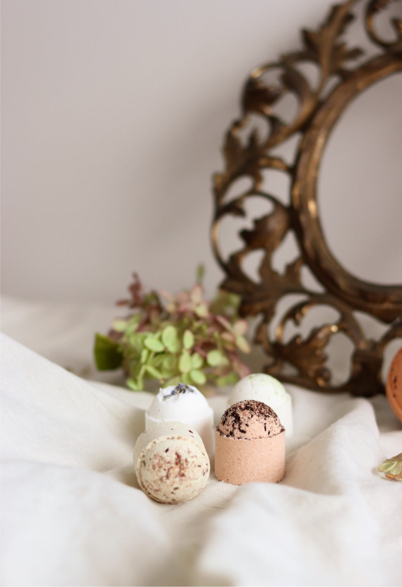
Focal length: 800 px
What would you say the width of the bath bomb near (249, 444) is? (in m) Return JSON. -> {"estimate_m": 0.041}
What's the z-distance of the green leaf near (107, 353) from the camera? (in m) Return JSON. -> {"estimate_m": 0.648}
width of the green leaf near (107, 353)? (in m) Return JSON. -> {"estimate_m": 0.021}
